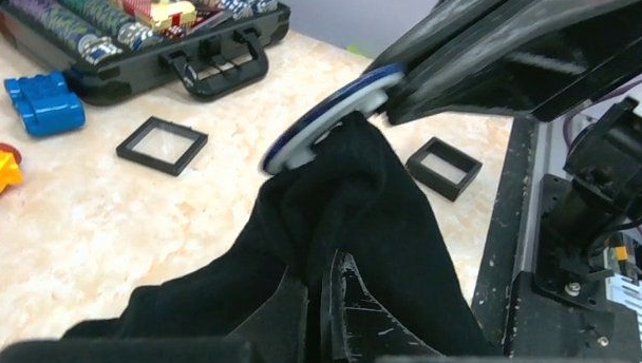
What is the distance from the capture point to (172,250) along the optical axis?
1.296 feet

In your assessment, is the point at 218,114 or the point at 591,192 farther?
the point at 218,114

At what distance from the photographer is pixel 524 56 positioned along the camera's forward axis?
13.2 centimetres

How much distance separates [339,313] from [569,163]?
40.6 centimetres

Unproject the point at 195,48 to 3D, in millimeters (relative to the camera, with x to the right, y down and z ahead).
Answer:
(-156, -166, 579)

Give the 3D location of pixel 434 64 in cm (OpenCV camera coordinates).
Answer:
(2.8, -2.9, 11.4)

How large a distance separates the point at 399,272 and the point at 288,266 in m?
0.04

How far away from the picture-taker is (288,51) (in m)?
0.71

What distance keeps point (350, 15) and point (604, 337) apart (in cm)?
60.1

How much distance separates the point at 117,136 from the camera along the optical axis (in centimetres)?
49.4

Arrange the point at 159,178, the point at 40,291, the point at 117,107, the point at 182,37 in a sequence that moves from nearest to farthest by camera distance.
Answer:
the point at 40,291 → the point at 159,178 → the point at 117,107 → the point at 182,37

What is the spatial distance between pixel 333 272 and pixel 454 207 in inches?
16.22

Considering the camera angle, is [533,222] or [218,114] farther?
[218,114]

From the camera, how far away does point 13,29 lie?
1.813ft

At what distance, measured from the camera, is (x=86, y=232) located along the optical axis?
1.290ft

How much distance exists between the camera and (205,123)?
537 mm

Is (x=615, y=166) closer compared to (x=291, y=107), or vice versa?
(x=615, y=166)

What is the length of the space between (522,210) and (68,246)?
471 millimetres

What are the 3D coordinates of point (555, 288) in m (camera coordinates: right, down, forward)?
(0.223, 0.102, 0.425)

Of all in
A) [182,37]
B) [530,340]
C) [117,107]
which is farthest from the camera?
[182,37]

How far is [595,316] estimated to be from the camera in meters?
0.41

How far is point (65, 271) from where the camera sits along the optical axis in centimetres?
36.1

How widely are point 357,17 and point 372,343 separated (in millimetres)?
760
